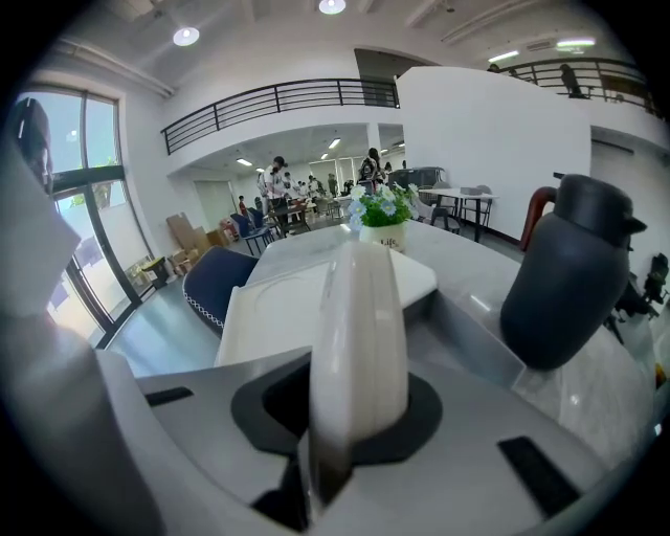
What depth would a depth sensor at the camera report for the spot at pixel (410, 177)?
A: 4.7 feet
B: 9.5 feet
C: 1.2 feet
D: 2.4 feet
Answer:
B: 9.5 feet
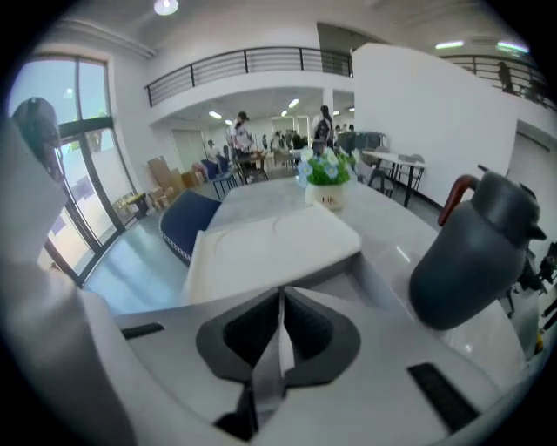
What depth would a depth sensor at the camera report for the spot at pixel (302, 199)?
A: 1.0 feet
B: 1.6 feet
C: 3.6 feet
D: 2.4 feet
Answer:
B: 1.6 feet
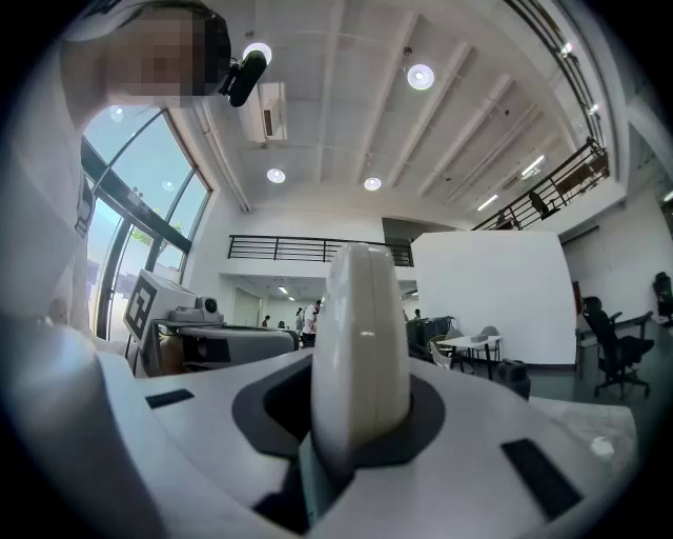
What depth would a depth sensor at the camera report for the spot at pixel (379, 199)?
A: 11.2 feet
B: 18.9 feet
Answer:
B: 18.9 feet
